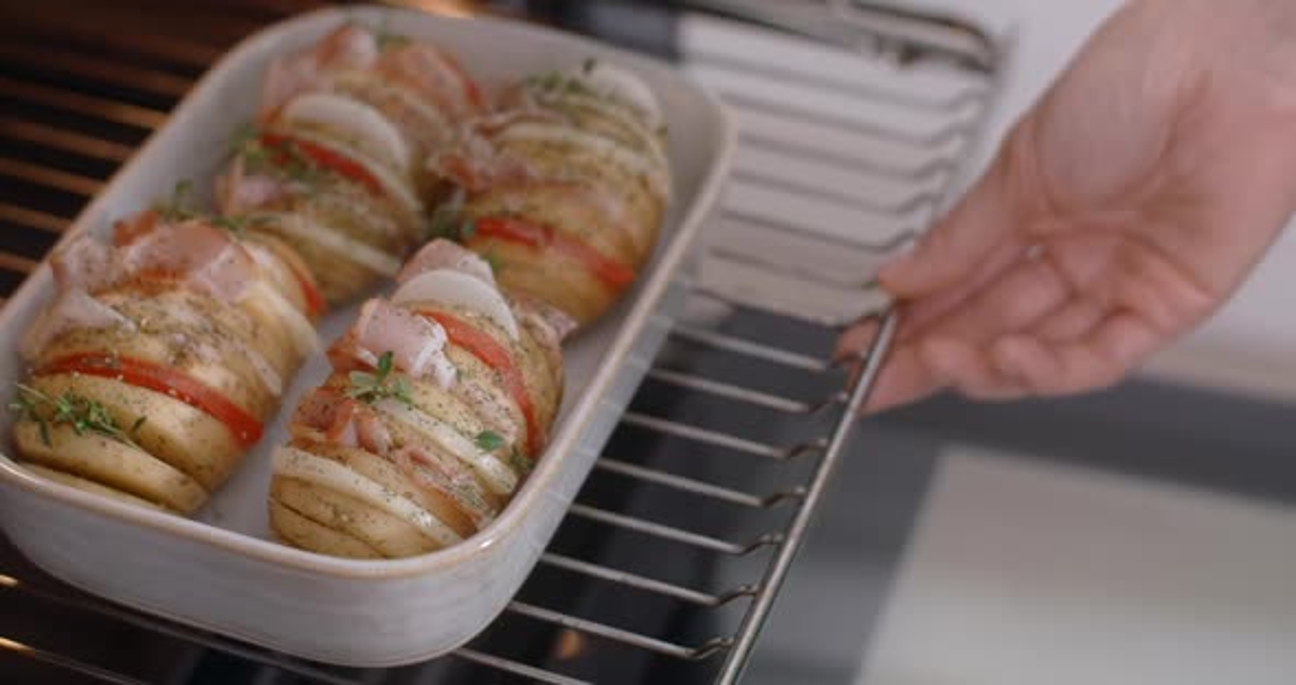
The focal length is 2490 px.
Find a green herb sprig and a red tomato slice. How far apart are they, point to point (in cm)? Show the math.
Green herb sprig: pixel (71, 416), depth ~ 65.4 cm
Red tomato slice: pixel (163, 387), depth ~ 66.9 cm
Offset in the image plane ~ 2.2 cm
Depth offset = 66.9 - 65.4 = 1.5 cm
Total distance = sqrt(offset in the image plane**2 + depth offset**2) = sqrt(2.2**2 + 1.5**2) = 2.7 cm
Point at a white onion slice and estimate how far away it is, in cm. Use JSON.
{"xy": [361, 490], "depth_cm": 63.9}
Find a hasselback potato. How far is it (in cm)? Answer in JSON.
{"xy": [420, 416], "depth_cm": 65.7}
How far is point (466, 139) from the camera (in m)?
0.773
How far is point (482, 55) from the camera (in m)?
0.837
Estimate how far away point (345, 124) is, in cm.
77.2
